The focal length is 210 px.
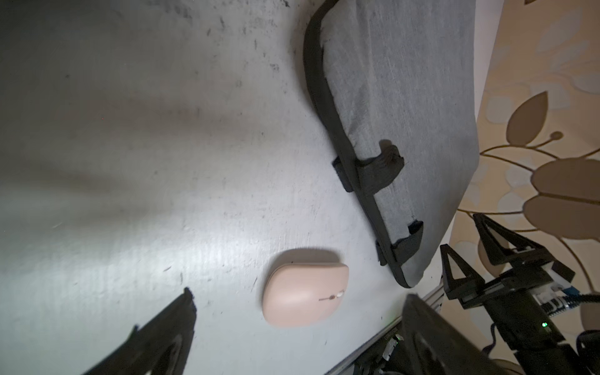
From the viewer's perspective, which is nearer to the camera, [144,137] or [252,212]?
[144,137]

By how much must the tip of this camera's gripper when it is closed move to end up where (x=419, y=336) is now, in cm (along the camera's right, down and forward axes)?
(4.7, 0.4, -1.4)

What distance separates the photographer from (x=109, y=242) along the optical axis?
0.387 feet

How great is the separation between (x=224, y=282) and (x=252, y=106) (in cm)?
12.9

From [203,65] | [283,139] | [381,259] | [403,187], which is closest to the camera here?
[203,65]

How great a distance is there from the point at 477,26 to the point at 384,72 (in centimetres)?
37.7

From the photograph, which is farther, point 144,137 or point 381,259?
point 381,259

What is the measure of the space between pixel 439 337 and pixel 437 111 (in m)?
0.27

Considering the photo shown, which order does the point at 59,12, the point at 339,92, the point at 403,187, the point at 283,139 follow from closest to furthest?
the point at 59,12 → the point at 339,92 → the point at 283,139 → the point at 403,187

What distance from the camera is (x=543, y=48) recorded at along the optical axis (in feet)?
1.47

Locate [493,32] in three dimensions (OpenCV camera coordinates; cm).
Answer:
(41.2, -30.7, 44.3)

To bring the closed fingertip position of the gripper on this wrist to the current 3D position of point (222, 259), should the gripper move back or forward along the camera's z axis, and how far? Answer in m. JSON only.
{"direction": "forward", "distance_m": 0.066}

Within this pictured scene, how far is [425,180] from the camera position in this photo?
0.28 m

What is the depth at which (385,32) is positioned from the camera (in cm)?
17.3

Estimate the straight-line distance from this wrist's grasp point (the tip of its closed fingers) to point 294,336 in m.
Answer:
0.17

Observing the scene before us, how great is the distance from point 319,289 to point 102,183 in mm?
182

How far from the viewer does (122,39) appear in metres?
0.11

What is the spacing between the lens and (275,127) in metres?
0.17

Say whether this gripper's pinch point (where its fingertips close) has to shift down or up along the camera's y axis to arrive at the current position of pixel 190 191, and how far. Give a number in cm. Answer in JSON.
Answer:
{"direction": "up", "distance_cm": 4.7}

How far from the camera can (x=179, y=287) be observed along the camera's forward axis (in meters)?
0.15

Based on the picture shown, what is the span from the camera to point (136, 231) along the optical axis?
125 mm

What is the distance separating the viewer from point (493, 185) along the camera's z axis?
511 mm

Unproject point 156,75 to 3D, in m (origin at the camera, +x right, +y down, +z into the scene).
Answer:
(-0.080, -0.058, 0.117)

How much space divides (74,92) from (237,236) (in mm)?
119

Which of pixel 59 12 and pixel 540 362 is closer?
pixel 59 12

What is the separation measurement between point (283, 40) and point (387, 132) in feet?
0.39

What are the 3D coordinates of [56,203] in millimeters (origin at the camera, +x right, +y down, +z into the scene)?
(-120, 8, 103)
